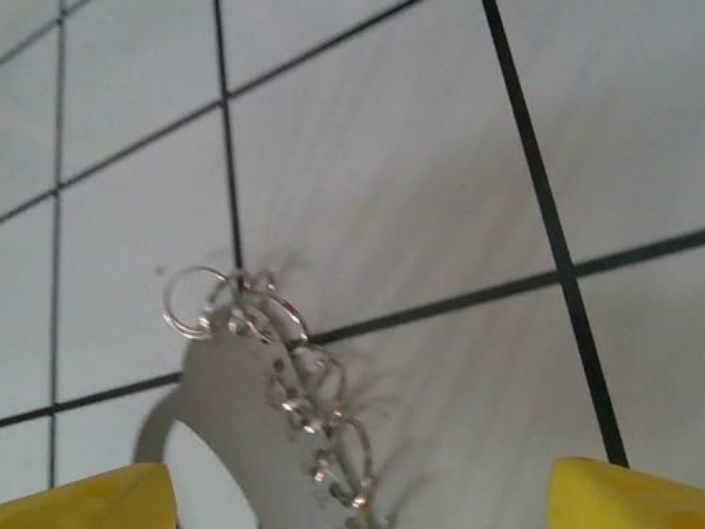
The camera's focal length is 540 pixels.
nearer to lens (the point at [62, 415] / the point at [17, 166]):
The point at [62, 415]
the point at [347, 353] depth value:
6 inches
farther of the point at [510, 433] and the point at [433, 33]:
The point at [433, 33]
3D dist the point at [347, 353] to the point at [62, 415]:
5 inches
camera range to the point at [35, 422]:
9 inches
